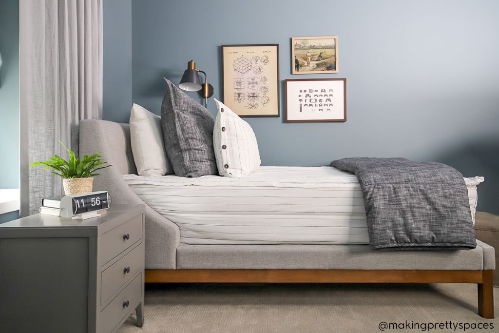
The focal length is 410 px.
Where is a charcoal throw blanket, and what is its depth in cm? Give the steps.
Pixel: (413, 204)
Opposite edges: (331, 162), (474, 235)
Apparent size = sqrt((474 - 331)**2 + (235 - 162)**2) = 161 px
Actual size ~ 81.2 cm
Distance = focal length * actual size / apparent size = 410 * 81.2 / 161 = 206.8 cm
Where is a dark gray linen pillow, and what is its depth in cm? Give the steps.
Pixel: (187, 133)
Opposite edges: (169, 81), (200, 175)
Apparent size = sqrt((200 - 169)**2 + (175 - 81)**2) = 99 px
Actual size ~ 58.7 cm
Distance = focal length * actual size / apparent size = 410 * 58.7 / 99 = 243.1 cm
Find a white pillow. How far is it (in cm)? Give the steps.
Pixel: (234, 144)
Opposite edges: (221, 102), (243, 176)
Apparent size = sqrt((243 - 221)**2 + (176 - 102)**2) = 77 px
Actual size ~ 45.5 cm
Distance = focal length * actual size / apparent size = 410 * 45.5 / 77 = 242.3 cm
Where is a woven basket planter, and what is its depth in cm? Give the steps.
Pixel: (77, 186)
Opposite edges: (63, 186), (92, 183)
Apparent size = sqrt((92 - 63)**2 + (186 - 183)**2) = 29 px
Actual size ~ 13.6 cm
Distance = focal length * actual size / apparent size = 410 * 13.6 / 29 = 192.3 cm
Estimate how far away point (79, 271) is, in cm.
156.6
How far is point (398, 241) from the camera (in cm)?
205.8
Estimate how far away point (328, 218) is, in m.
2.162
